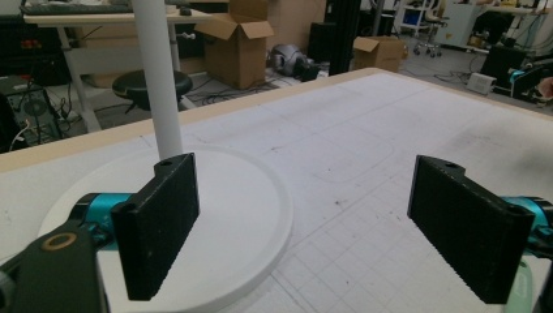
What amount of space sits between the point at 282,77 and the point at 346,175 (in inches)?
96.80

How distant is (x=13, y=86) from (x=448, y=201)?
1732 mm

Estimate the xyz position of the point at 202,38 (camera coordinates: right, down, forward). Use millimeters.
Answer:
(-669, -1071, 2557)

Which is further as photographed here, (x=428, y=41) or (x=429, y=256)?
(x=428, y=41)

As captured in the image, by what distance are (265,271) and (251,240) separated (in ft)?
0.09

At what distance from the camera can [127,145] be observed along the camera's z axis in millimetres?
351

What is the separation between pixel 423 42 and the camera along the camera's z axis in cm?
466.3

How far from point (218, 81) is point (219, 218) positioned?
2488mm

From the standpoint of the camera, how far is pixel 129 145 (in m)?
0.35

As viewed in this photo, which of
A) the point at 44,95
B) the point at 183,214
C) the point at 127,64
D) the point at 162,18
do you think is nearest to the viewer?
the point at 183,214

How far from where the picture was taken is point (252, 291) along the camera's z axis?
0.20 meters

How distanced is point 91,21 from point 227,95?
3.773 ft

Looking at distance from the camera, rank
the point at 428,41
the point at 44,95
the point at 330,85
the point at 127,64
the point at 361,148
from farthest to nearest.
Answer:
1. the point at 428,41
2. the point at 127,64
3. the point at 44,95
4. the point at 330,85
5. the point at 361,148

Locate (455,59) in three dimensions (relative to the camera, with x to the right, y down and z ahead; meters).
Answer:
(2.568, -1.396, 4.028)

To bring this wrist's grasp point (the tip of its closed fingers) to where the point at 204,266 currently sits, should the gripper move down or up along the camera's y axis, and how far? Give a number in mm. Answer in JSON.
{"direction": "down", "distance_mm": 71}

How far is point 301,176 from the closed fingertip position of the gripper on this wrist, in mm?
207

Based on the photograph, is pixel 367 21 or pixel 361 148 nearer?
pixel 361 148

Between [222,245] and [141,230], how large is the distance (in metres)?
0.16

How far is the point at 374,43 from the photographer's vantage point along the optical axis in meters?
2.76

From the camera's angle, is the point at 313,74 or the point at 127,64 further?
the point at 313,74

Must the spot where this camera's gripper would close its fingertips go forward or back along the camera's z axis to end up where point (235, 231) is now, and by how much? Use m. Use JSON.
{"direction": "forward", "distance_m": 0.119}

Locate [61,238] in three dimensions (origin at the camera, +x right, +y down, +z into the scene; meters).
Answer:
(-0.046, 0.017, 0.060)

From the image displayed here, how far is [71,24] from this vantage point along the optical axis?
1.19 m

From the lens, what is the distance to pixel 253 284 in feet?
0.66

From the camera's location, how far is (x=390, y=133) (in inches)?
16.77

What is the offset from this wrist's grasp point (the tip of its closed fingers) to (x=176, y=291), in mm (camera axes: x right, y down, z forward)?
(-75, 81, 71)

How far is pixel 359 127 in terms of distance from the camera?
0.44 meters
